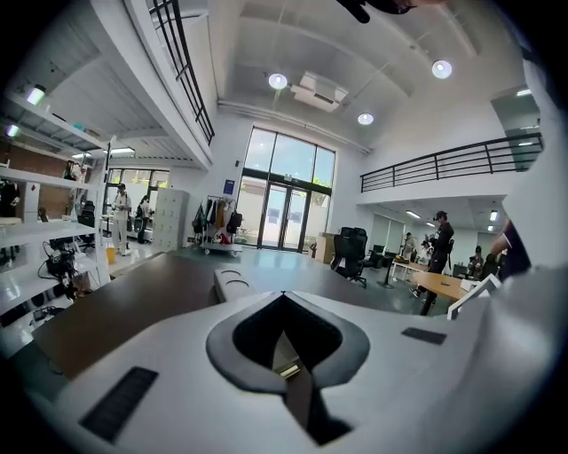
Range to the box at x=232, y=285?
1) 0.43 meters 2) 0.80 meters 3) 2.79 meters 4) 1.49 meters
1) 0.43 meters
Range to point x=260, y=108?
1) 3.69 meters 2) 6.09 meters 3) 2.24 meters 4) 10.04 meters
1) 3.69 meters
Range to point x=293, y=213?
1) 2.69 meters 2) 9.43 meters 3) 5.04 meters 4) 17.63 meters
3) 5.04 meters
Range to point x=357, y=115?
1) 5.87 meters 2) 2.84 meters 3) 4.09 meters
3) 4.09 meters
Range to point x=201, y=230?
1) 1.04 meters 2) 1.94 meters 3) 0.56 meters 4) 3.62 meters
4) 3.62 meters
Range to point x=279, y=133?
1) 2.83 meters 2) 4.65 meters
2) 4.65 meters
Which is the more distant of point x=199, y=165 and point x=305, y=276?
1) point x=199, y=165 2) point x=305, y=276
1) point x=199, y=165
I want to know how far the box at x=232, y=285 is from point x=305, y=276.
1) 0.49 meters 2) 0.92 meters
1) 0.49 meters
